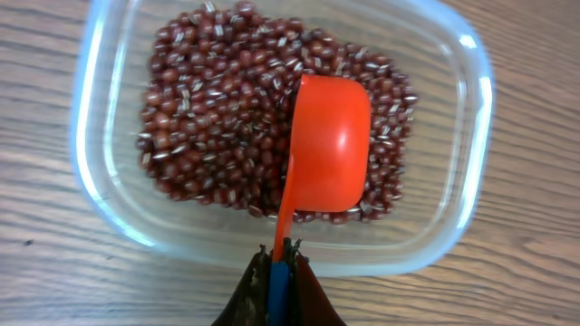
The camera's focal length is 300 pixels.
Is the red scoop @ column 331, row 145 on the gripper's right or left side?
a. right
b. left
a
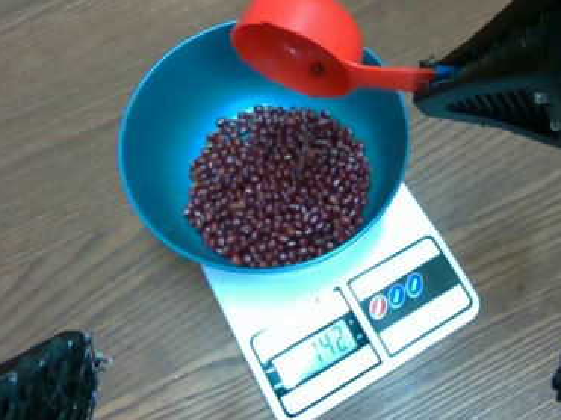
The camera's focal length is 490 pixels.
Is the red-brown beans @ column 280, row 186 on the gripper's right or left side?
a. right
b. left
b
